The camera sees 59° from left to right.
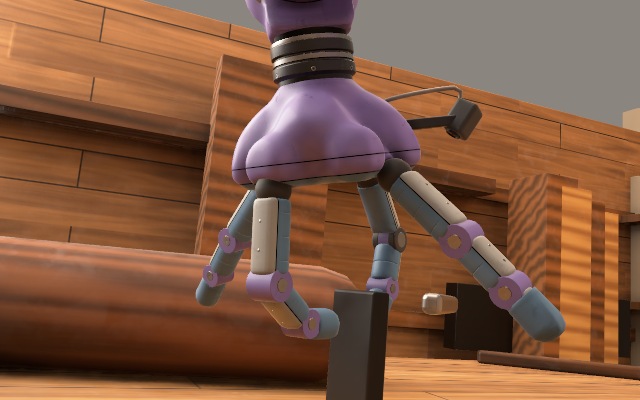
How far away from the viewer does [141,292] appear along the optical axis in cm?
76.3

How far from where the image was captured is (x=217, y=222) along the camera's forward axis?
55.92 inches

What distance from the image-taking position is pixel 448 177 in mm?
1780

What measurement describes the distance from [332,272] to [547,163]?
1502 mm

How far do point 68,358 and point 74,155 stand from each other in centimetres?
83.6

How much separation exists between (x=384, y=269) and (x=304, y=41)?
0.193 meters

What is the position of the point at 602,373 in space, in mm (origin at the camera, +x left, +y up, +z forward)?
(-654, -402, 1307)

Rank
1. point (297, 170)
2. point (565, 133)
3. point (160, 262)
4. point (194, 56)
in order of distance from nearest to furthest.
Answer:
point (297, 170), point (160, 262), point (194, 56), point (565, 133)

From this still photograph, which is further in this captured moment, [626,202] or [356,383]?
[626,202]

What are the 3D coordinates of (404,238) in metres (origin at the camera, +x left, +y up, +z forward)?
(-0.071, -0.032, 0.474)

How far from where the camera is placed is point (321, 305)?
813 mm

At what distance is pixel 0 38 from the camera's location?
1.425 m

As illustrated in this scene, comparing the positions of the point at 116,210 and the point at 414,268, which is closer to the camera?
the point at 116,210

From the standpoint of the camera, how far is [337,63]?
1.252ft

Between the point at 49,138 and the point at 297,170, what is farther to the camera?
the point at 49,138

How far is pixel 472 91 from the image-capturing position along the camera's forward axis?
6.595ft

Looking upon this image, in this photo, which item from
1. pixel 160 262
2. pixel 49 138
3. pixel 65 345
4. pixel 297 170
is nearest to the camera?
pixel 297 170

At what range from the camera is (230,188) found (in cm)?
144.4

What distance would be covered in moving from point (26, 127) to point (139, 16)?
16.95 inches

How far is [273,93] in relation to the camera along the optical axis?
152.0 centimetres

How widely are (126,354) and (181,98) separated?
0.975 metres

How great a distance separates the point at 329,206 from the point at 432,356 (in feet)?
1.954

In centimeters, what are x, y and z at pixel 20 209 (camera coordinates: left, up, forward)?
(74.3, -2.4, 140.0)
